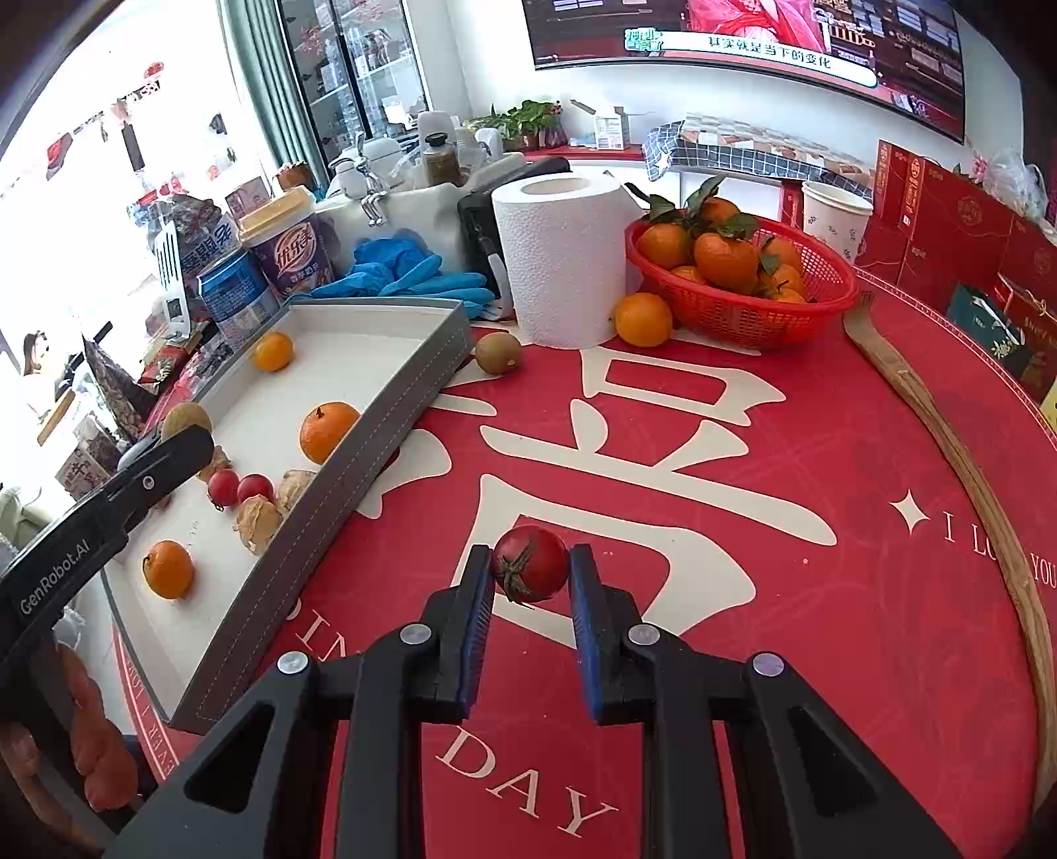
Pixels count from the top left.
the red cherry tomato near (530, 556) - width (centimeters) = 2.1
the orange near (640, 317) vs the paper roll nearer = paper roll
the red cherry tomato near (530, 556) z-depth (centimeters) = 10.4
